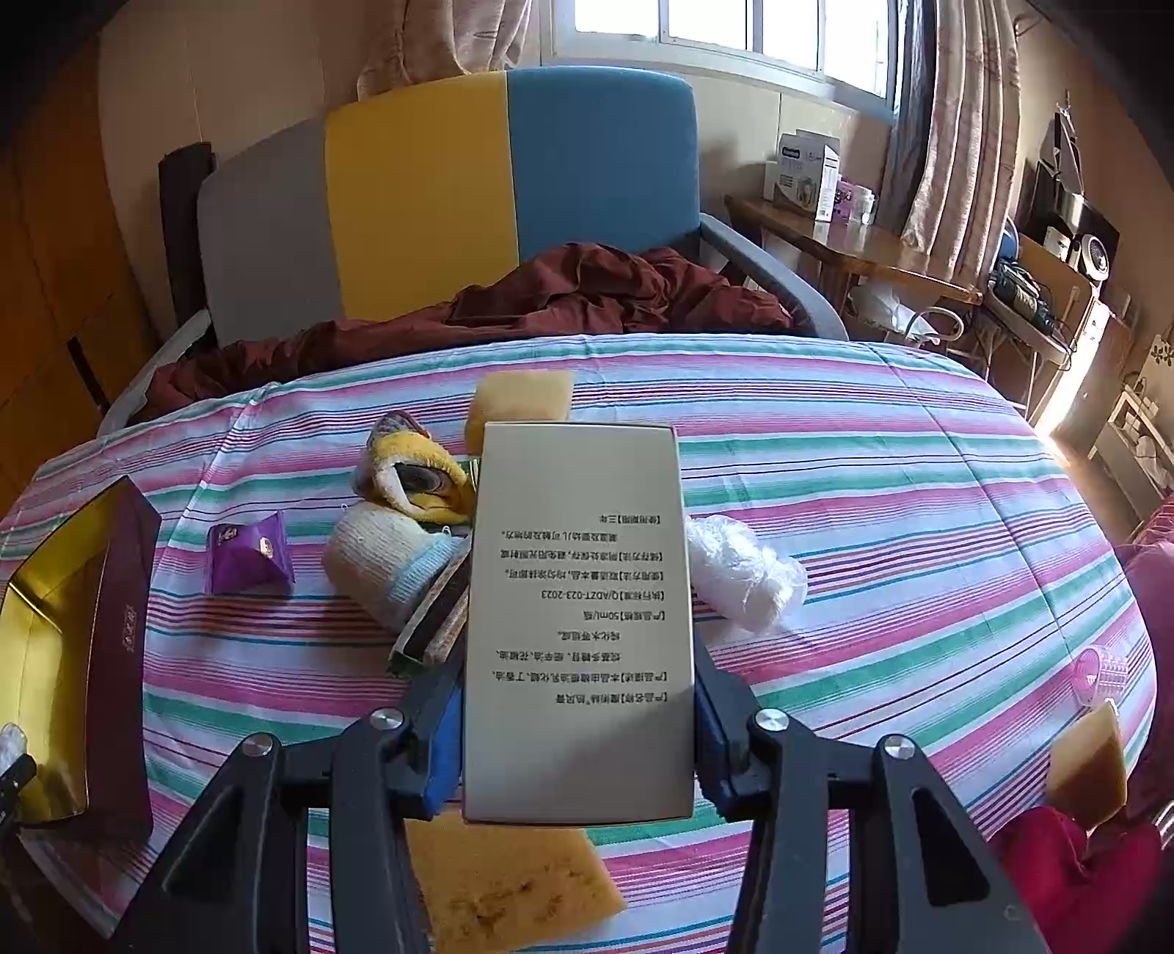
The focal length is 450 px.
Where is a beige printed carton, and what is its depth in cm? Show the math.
Position in the image: (580, 617)
Opposite edges: (469, 621), (692, 626)
Size in pixels = sqrt((692 - 469)^2 + (626 - 621)^2) = 223 px
Real size ≈ 4.8 cm
Depth = focal length * real size / size in pixels = 450 * 4.8 / 223 = 9.7 cm
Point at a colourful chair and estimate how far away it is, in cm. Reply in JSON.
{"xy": [441, 191], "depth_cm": 66.1}
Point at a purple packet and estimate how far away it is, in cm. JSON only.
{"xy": [250, 555], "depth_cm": 20.8}
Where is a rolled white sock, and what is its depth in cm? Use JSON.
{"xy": [386, 569], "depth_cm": 19.4}
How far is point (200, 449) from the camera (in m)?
0.319
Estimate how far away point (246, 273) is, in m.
0.677
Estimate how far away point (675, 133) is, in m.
0.633
